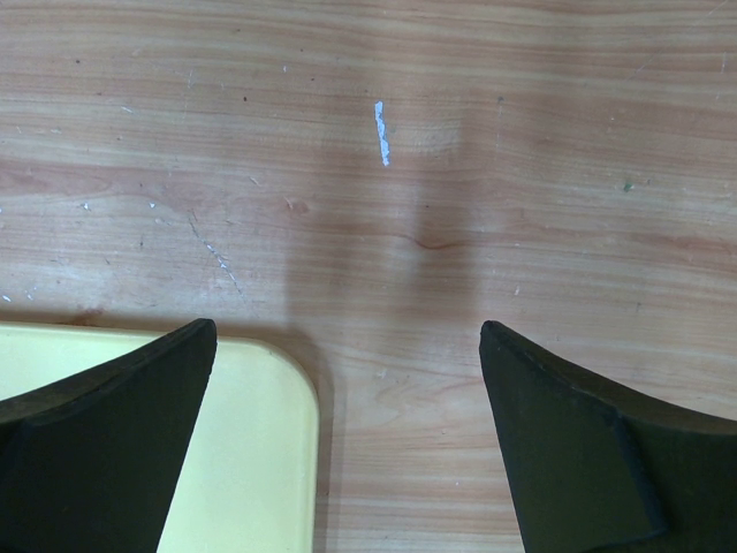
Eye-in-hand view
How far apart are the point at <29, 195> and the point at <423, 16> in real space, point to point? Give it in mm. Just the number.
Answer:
184
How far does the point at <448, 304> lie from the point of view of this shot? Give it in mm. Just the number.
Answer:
201
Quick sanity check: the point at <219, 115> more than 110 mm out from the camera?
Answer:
Yes
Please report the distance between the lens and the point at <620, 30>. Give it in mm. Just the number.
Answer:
179
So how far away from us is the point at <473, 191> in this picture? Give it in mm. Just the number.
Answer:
192
